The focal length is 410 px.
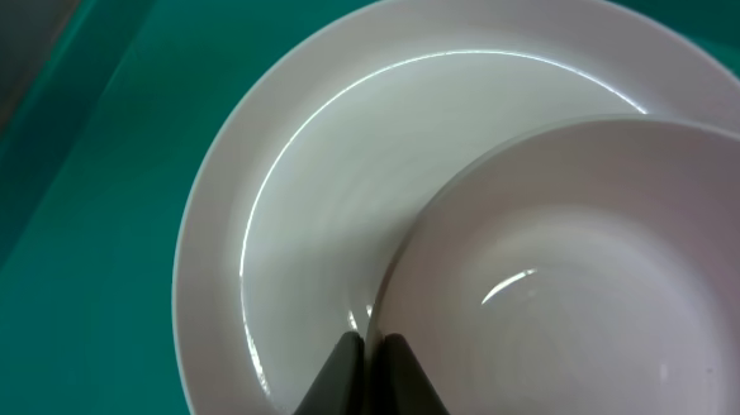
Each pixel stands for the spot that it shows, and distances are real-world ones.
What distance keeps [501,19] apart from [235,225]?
0.384ft

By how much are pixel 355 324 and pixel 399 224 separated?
0.04 m

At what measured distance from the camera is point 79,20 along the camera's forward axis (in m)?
0.16

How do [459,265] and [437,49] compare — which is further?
[437,49]

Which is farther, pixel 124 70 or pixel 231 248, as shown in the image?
pixel 124 70

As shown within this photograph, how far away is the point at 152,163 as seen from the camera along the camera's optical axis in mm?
158

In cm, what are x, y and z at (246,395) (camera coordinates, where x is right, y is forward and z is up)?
(-3.8, 12.5, -5.7)

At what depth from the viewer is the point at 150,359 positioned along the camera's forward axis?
0.14 metres

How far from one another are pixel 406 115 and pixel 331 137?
2.8 centimetres

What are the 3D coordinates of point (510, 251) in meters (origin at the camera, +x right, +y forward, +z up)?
(0.044, 0.128, -0.014)

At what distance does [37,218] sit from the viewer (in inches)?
6.24

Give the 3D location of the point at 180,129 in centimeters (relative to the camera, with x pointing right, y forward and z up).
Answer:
(-7.4, 16.0, 3.0)

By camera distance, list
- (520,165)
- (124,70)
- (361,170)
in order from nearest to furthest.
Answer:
(520,165) → (361,170) → (124,70)

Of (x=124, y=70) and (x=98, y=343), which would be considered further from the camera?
(x=124, y=70)

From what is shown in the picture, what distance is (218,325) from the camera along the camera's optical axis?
128 millimetres

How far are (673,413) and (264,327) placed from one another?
0.13 m

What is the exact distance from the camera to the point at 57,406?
14.2 centimetres

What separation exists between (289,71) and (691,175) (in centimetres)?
12.3

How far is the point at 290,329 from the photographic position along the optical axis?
13.4 centimetres

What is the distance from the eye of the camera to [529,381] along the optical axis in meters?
0.12

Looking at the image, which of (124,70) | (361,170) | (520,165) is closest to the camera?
(520,165)

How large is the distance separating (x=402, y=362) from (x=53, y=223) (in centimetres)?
15.3

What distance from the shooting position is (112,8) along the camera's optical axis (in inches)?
6.49
